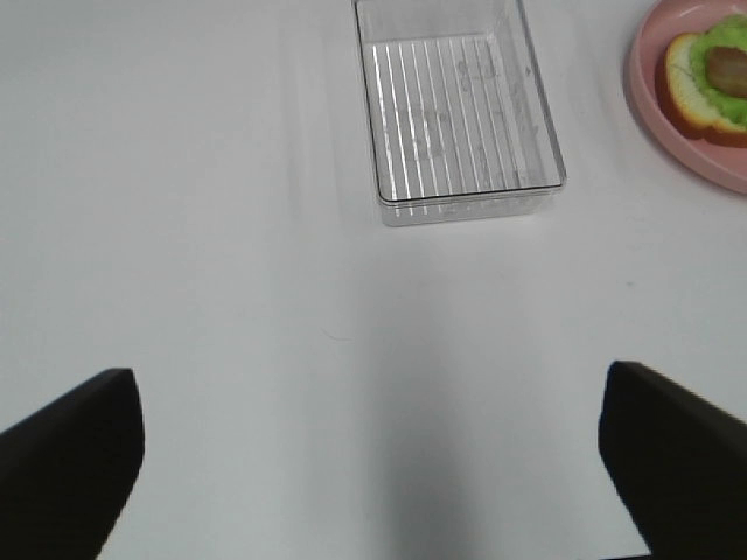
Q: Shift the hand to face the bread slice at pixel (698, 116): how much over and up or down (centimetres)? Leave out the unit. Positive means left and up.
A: (-25.4, 1.4)
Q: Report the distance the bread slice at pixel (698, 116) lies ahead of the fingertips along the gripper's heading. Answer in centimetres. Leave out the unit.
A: 34.7
